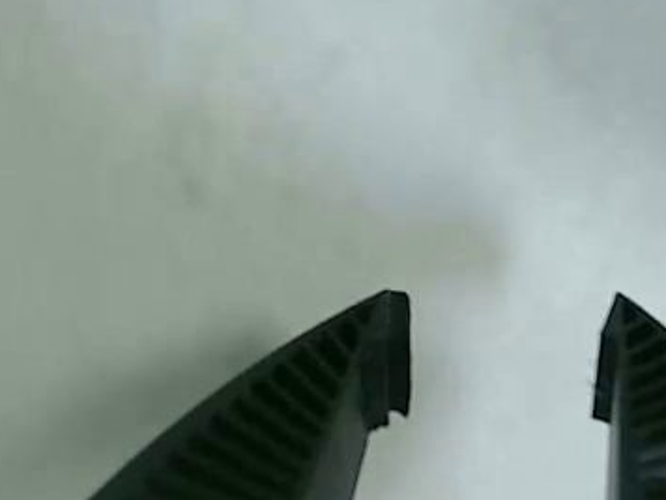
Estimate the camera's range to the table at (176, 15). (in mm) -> 142 mm
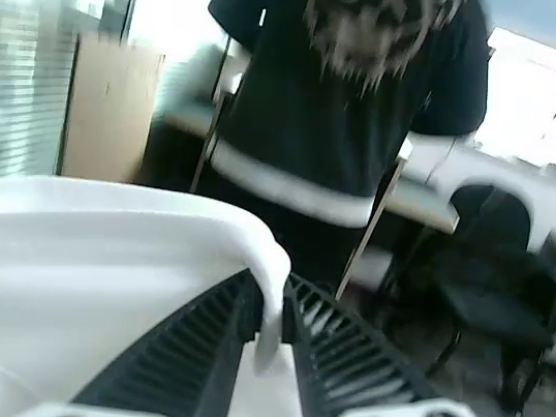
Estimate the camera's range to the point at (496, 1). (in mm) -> 2100 mm
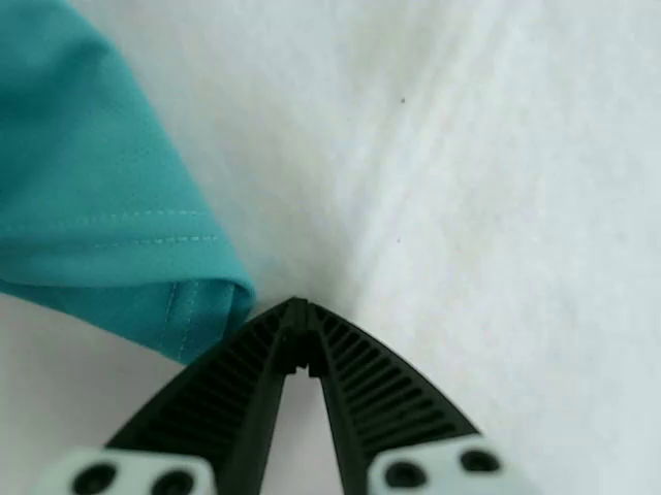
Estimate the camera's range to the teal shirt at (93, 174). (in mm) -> 110 mm
